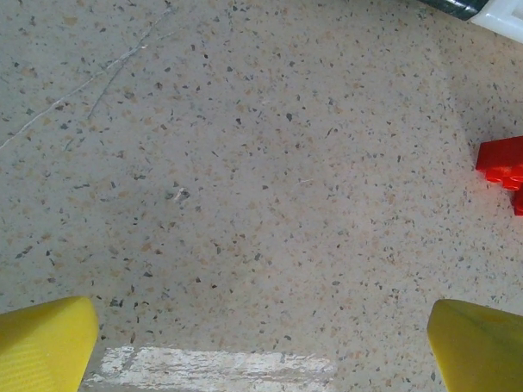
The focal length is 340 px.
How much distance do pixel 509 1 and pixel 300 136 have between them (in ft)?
0.431

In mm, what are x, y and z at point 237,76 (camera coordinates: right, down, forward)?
(-12, -60, 168)

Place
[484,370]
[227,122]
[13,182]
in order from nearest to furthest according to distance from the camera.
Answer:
[484,370] < [13,182] < [227,122]

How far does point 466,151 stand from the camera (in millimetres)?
216

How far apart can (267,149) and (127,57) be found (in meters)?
0.078

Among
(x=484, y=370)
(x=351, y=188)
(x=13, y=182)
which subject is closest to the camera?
(x=484, y=370)

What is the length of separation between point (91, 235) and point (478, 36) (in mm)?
265

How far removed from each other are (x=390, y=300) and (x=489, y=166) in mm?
106

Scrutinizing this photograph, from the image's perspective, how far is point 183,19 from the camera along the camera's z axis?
16.0cm

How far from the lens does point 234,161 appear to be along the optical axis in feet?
0.545

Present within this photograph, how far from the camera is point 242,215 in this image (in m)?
0.167

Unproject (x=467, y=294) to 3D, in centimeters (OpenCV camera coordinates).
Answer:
(13.0, 6.2, 21.3)

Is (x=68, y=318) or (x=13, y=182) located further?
(x=13, y=182)

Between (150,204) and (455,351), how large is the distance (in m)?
0.126

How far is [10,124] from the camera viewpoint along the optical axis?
136mm

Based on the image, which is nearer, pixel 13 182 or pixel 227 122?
pixel 13 182

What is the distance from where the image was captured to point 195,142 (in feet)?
0.526

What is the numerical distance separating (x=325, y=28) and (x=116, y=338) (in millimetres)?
189

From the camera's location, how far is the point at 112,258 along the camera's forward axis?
14.7 centimetres

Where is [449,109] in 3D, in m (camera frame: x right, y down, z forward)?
(0.120, -0.055, 0.213)

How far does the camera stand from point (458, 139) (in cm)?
21.5

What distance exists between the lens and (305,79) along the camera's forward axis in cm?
18.1

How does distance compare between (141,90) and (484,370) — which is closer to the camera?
(484,370)
